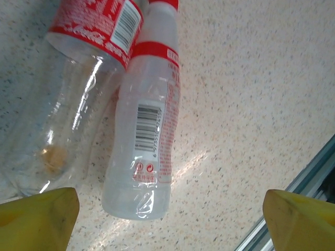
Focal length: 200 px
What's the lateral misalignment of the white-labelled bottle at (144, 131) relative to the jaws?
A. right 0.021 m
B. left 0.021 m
B
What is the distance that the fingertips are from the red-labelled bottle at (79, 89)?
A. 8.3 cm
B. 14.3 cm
B
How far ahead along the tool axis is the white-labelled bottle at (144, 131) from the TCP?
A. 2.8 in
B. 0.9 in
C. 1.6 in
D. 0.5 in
A
